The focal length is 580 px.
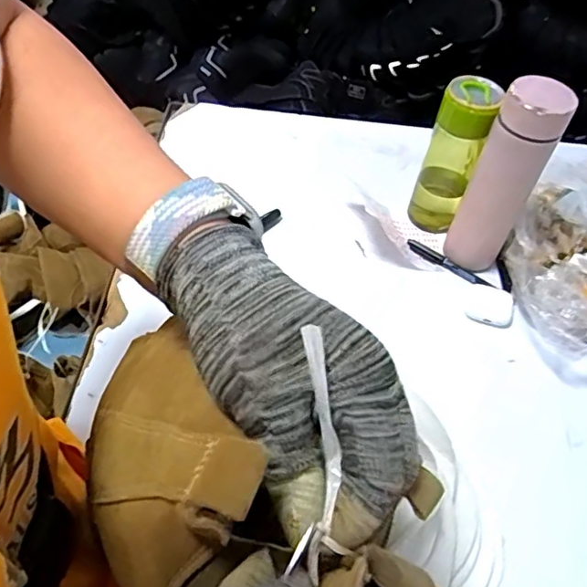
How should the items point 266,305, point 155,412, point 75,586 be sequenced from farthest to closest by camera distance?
point 75,586 > point 155,412 > point 266,305

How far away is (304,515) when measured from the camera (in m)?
0.23

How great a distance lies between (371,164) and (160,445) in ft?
2.22

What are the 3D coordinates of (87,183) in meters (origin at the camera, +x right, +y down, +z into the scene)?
(-0.102, -0.055, 0.285)

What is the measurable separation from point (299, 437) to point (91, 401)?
1.302 ft

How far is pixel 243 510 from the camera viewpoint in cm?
19.9

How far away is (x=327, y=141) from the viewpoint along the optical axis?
87.8 centimetres

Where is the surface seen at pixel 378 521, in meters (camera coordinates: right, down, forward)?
(0.032, 0.087, 0.226)

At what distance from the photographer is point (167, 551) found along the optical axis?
0.26 metres

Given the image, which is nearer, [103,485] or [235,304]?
[235,304]

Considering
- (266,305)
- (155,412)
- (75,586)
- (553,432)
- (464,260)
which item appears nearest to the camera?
(266,305)

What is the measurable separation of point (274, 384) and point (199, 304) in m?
0.05

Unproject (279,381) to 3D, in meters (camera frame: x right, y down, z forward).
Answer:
(-0.005, 0.034, 0.226)

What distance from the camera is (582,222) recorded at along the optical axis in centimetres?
69.9

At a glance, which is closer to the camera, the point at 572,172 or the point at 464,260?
the point at 464,260

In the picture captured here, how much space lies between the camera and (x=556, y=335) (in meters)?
0.61

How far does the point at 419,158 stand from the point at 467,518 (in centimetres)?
54.3

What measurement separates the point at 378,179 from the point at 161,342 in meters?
0.58

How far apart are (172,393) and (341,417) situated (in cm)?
9.0

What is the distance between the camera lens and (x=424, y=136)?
89.7cm

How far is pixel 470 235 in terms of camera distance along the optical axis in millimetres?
684

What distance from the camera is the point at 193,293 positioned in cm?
25.1

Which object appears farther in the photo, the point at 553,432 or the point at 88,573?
the point at 553,432
